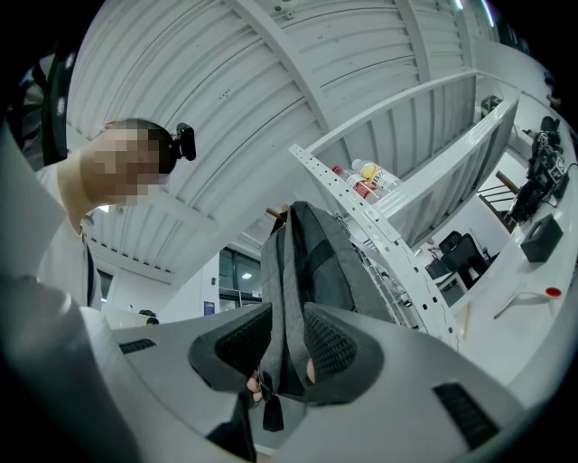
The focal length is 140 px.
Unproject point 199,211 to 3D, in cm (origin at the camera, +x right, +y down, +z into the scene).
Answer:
(-123.6, -27.9, 165.6)

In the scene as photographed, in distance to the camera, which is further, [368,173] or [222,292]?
[222,292]

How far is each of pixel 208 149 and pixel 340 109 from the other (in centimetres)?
142.6

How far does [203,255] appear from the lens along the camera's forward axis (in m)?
2.284

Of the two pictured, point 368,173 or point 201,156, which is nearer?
point 368,173

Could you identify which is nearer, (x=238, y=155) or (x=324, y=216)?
(x=324, y=216)

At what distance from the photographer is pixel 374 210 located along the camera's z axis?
0.259 meters

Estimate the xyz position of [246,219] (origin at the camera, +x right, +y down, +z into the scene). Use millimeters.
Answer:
(-652, -183, 1983)

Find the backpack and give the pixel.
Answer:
[316, 263]

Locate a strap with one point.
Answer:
[293,303]

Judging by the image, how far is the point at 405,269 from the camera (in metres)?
0.179

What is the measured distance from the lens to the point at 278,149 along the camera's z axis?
1390mm

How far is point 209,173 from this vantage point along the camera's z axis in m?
1.358

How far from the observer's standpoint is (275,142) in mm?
1319

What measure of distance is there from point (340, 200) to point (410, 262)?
20.2 cm

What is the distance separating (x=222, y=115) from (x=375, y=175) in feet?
4.731

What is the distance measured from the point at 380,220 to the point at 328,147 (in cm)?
45.0

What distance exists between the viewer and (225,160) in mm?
1316

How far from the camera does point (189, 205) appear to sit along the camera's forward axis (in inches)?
60.90
